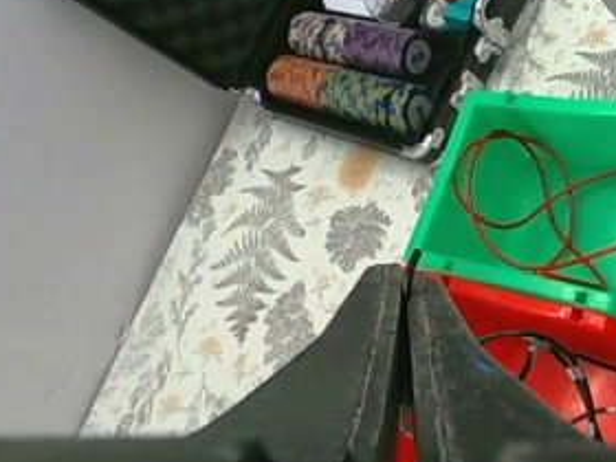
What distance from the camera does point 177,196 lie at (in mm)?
820

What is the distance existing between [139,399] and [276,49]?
32.4cm

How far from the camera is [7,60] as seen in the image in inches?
26.93

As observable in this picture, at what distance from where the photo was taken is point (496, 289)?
0.483 meters

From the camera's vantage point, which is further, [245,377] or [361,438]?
[245,377]

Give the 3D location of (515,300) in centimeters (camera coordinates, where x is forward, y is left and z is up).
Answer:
(47.2, -11.6, -3.8)

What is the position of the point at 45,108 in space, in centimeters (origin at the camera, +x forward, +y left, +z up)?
(71.2, 20.7, 9.8)

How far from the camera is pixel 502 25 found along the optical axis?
623 mm

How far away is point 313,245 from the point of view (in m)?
0.701

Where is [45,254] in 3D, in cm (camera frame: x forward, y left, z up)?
(74.3, 21.4, -1.8)

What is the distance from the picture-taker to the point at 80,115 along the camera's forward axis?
73.4cm

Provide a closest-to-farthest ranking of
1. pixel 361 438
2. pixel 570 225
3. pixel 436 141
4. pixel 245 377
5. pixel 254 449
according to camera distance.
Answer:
pixel 254 449 < pixel 361 438 < pixel 570 225 < pixel 436 141 < pixel 245 377

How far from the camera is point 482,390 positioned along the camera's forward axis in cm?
9.0

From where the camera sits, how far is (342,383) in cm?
9.3

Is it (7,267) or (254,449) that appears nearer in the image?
(254,449)

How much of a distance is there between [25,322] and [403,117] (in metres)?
0.360

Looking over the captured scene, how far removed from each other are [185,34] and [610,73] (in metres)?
0.351

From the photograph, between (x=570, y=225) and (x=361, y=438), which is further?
(x=570, y=225)

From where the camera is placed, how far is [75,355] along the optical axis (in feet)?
2.581

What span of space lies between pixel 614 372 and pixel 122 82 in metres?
0.475

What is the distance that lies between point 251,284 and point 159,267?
0.125 metres

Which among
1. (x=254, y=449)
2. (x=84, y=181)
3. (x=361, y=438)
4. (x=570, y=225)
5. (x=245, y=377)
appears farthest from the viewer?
(x=84, y=181)

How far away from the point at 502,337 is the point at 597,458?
1.717ft
